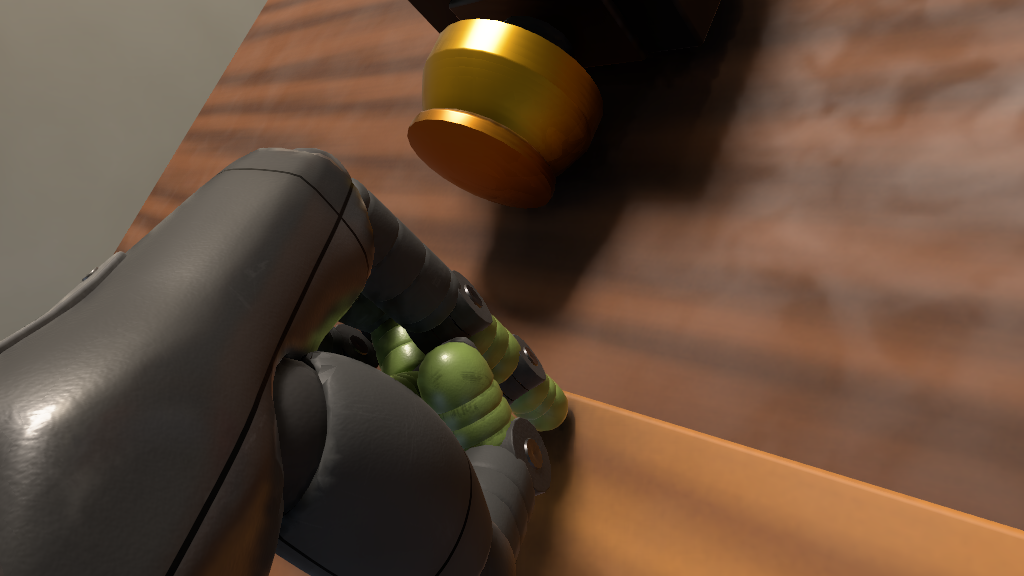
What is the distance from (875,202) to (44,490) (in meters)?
0.229

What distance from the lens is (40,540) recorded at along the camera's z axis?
65 millimetres

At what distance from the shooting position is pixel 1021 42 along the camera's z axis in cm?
22.2

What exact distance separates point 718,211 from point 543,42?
3.53 inches

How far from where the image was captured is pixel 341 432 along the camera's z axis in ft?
0.314

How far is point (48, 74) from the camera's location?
3.875 ft

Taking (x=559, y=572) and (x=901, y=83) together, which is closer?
(x=559, y=572)

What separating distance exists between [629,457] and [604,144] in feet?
0.563

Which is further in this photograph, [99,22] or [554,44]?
[99,22]

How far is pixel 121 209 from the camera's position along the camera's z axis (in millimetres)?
1281

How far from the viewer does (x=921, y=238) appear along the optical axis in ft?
0.697

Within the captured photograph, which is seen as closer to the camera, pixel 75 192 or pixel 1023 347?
pixel 1023 347

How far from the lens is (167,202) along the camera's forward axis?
0.616m

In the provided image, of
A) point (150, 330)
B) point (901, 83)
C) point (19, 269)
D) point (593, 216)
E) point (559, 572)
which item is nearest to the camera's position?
point (150, 330)

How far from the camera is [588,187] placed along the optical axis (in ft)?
1.013

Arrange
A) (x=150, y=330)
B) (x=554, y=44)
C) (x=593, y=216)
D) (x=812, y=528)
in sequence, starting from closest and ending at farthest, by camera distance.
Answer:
1. (x=150, y=330)
2. (x=812, y=528)
3. (x=554, y=44)
4. (x=593, y=216)

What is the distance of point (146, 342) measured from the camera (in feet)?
0.270

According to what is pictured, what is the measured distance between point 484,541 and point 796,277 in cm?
15.5

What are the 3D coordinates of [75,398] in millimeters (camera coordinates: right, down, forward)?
(-44, 11, 73)

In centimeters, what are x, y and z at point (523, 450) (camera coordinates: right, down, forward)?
(0.2, 3.4, 15.3)

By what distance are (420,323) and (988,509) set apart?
0.142 m

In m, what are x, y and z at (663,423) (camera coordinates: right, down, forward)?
(0.038, 0.034, 0.179)

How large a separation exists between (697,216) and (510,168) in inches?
2.84
